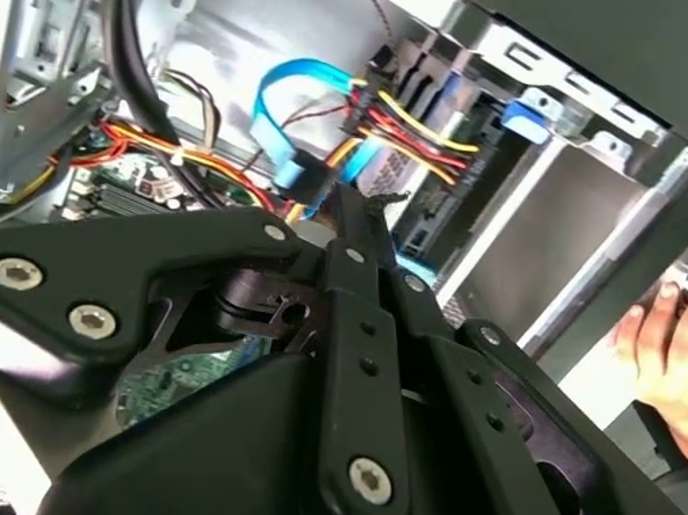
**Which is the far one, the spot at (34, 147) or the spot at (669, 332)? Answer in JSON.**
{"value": "spot at (669, 332)"}

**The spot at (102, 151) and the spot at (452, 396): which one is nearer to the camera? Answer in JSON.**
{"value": "spot at (452, 396)"}

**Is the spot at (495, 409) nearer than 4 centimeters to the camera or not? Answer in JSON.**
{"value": false}

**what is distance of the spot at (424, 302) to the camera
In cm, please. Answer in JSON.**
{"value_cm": 12.4}

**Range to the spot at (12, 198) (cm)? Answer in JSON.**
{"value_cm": 32.5}

